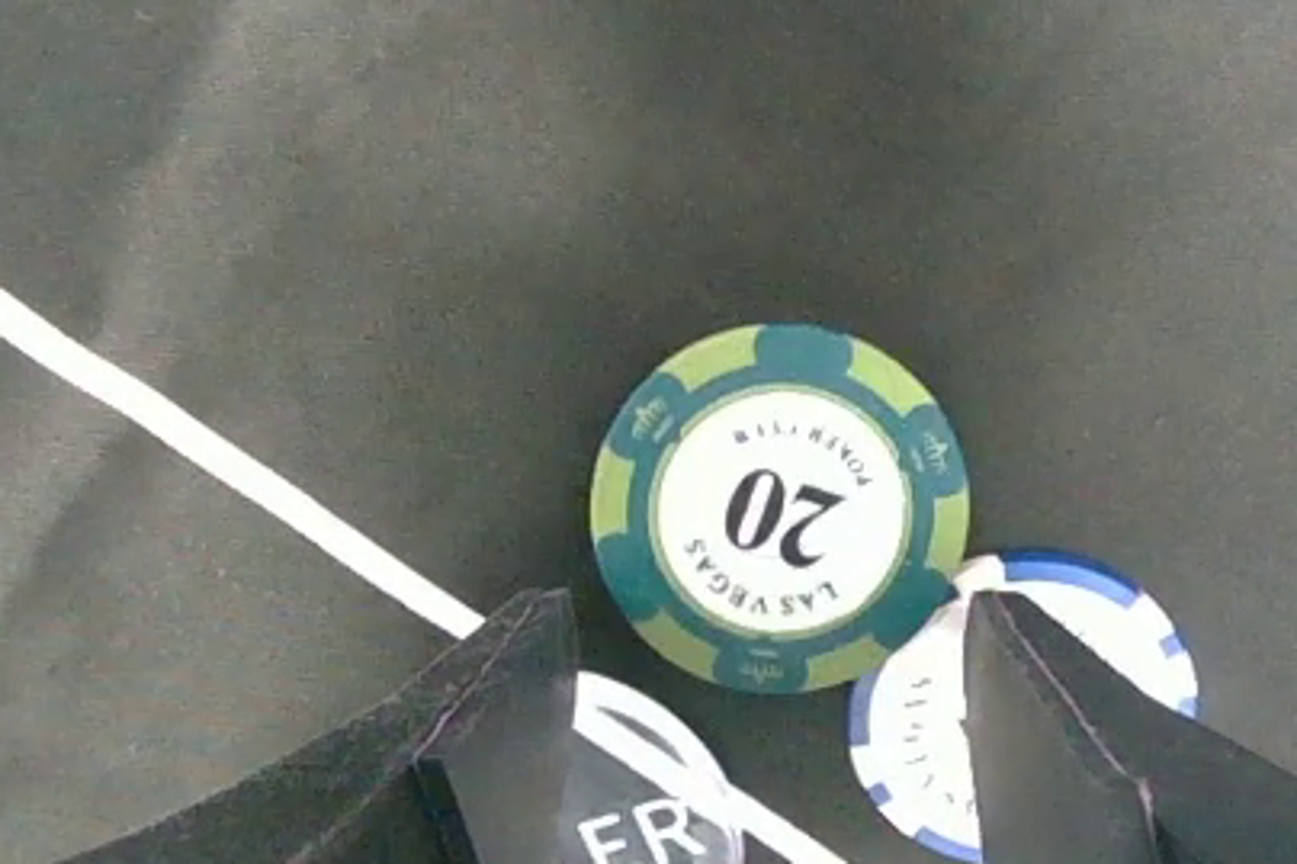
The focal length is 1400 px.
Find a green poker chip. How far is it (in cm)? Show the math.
Location: (778, 470)
Endpoints: (592, 509), (967, 509)
Span in pixels = 967 − 592 = 375 px
True span ≈ 4.0 cm
Depth = focal length × true span ÷ span in pixels = 1400 × 4.0 ÷ 375 = 14.9 cm
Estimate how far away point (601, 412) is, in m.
0.15
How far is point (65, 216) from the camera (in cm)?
14.2
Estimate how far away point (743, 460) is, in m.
0.15
